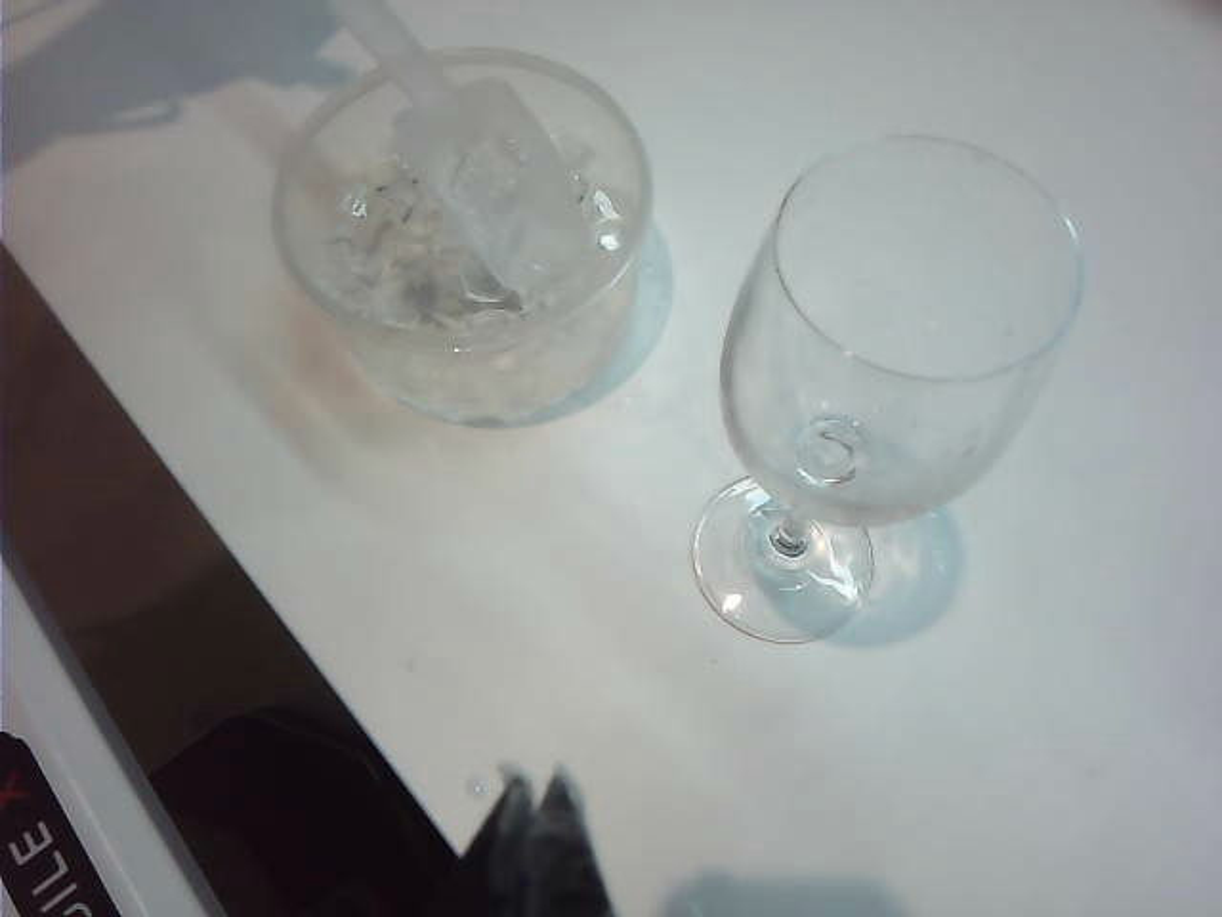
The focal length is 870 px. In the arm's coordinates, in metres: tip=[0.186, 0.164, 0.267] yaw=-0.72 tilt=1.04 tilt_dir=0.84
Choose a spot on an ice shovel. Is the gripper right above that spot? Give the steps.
Ice shovel: pixel (489, 172)
Going straight down, the gripper lands at: (595, 882)
Error right in the picture ≈ -0.056 m
Error up in the picture ≈ 0.282 m
Picture right, in the arm's axes = (cos(yaw), sin(yaw)) = (cos(-0.72), sin(-0.72)) = (0.752, -0.659)
Picture up, in the arm's axes = (-sin(yaw), cos(yaw)) = (0.659, 0.752)
Move = error right × picture right + error up × picture up = -0.056 × (0.752, -0.659) + 0.282 × (0.659, 0.752) = (0.144, 0.249) m
Goal = tip + move = (0.186, 0.164) + (0.144, 0.249) = (0.330, 0.413) m
Distance to move = √(0.144² + 0.249²) = 0.288 m
Lined up (within 0.02 m)? 0.288 ≥ 0.02, so no
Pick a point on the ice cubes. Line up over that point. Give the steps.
Ice cubes: pixel (382, 241)
Going straight down, the gripper lands at: (595, 882)
Error right in the picture ≈ -0.108 m
Error up in the picture ≈ 0.267 m
Picture right, in the arm's axes = (cos(yaw), sin(yaw)) = (cos(-0.72), sin(-0.72)) = (0.752, -0.659)
Picture up, in the arm's axes = (-sin(yaw), cos(yaw)) = (0.659, 0.752)
Move = error right × picture right + error up × picture up = -0.108 × (0.752, -0.659) + 0.267 × (0.659, 0.752) = (0.095, 0.272) m
Goal = tip + move = (0.186, 0.164) + (0.095, 0.272) = (0.281, 0.436) m
Distance to move = √(0.095² + 0.272²) = 0.288 m
Lined up to begin with (within 0.02 m)? 0.288 ≥ 0.02, so no
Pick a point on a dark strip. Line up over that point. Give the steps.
Dark strip: pixel (172, 631)
Going straight down, the gripper lands at: (595, 882)
Error right in the picture ≈ -0.199 m
Error up in the picture ≈ 0.101 m
Picture right, in the arm's axes = (cos(yaw), sin(yaw)) = (cos(-0.72), sin(-0.72)) = (0.752, -0.659)
Picture up, in the arm's axes = (-sin(yaw), cos(yaw)) = (0.659, 0.752)
Move = error right × picture right + error up × picture up = -0.199 × (0.752, -0.659) + 0.101 × (0.659, 0.752) = (-0.083, 0.207) m
Goal = tip + move = (0.186, 0.164) + (-0.083, 0.207) = (0.103, 0.371) m
Distance to move = √((-0.083)² + 0.207²) = 0.223 m
Lined up to begin with (within 0.02 m)? 0.223 ≥ 0.02, so no
